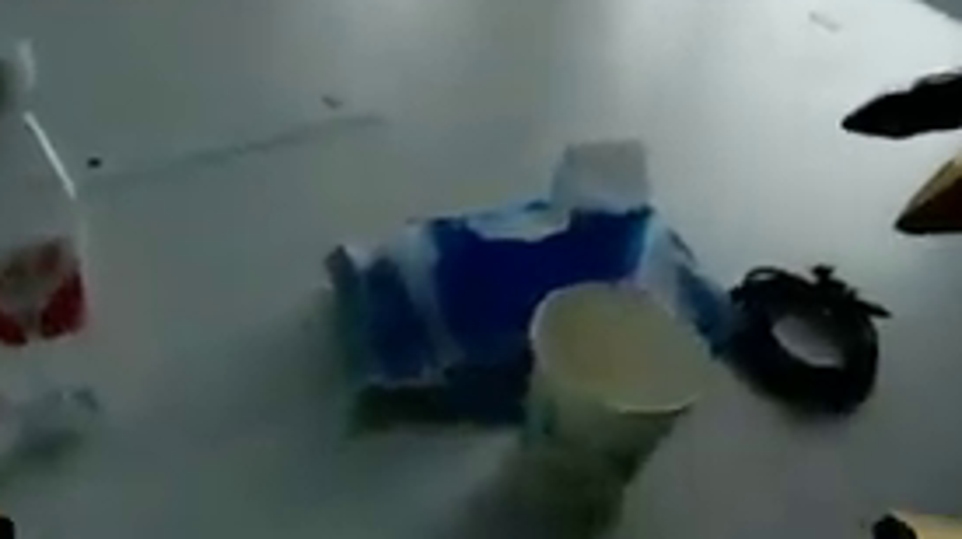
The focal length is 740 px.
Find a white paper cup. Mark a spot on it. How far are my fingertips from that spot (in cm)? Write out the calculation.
Where the fingertips would meet: pixel (472, 459), depth ≈ 12.4 cm
White paper cup: pixel (620, 365), depth ≈ 29.8 cm
Ahead = object depth − fingertip depth = 29.8 − 12.4 = 17.4 cm
Right of the fingertips ≈ 5.8 cm
Down from the fingertips ≈ 2.9 cm
Total distance = √(ahead² + right² + down²) = √(17.4² + 5.8² + 2.9²) = 18.6 cm
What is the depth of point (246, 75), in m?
0.590
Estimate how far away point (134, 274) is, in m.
0.386
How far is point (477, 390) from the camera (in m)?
0.351
